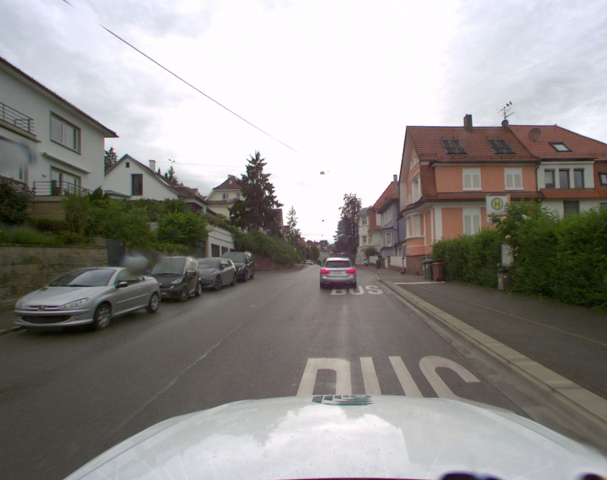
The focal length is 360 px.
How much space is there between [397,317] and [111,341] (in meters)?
6.14

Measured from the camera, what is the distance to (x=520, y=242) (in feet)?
34.7

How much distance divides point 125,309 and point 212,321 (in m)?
2.23

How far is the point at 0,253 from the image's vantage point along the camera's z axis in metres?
11.4

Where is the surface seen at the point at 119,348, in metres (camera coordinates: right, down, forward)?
(-3.15, 1.87, 6.57)

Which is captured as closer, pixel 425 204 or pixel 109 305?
pixel 109 305

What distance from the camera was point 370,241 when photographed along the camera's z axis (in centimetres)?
5990

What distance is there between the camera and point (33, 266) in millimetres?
12584

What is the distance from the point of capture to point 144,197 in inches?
1466

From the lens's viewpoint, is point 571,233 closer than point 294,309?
Yes

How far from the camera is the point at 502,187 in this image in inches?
1070

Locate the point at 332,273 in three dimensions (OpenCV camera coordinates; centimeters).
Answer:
(140, 153, 1639)

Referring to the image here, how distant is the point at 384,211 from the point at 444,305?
4080cm

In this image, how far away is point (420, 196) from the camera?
30.7 meters

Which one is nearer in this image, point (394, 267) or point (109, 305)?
point (109, 305)

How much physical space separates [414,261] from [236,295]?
50.5 feet

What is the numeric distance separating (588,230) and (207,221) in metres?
24.2

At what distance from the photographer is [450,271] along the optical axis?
17.0m

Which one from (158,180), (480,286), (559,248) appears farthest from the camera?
(158,180)

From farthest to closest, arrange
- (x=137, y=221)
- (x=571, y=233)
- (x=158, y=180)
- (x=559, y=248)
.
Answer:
(x=158, y=180) > (x=137, y=221) > (x=559, y=248) > (x=571, y=233)

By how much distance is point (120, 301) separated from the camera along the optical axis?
9253 mm

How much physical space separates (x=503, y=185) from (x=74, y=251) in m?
27.6

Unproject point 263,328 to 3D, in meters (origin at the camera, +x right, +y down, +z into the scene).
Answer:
(-0.83, 1.91, 7.96)
